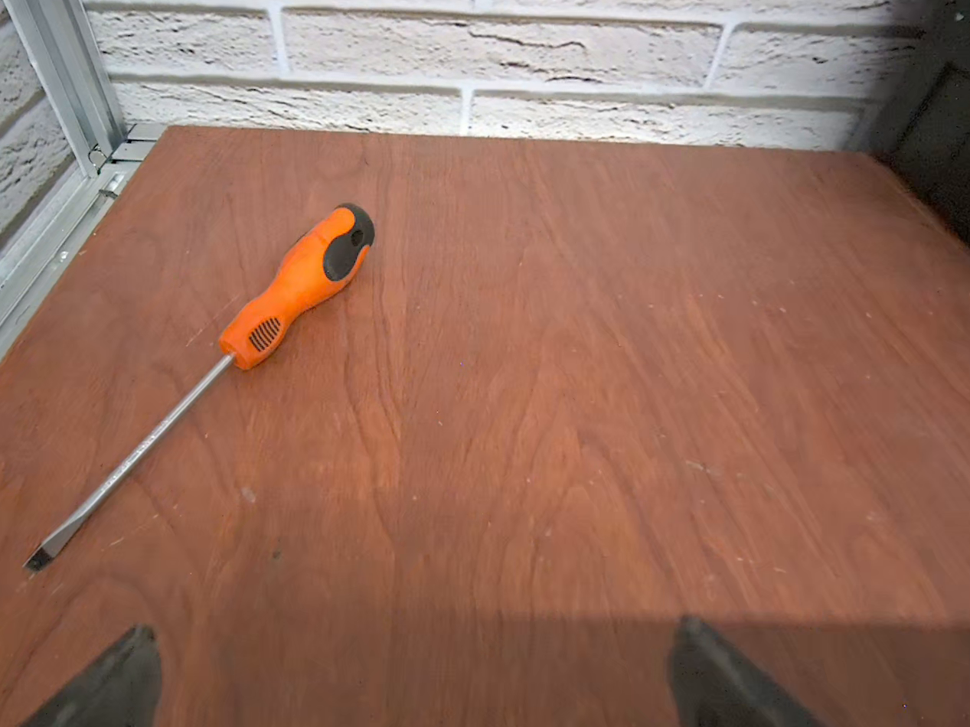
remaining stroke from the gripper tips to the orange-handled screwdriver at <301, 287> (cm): 17.1
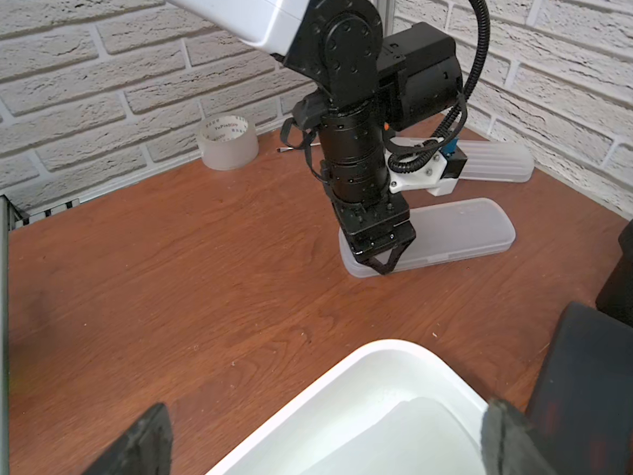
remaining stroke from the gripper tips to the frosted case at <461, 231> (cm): 35.0
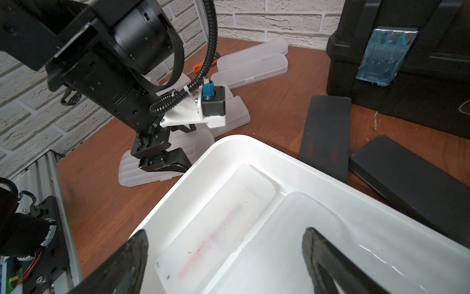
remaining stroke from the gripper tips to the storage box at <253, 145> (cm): 16.3
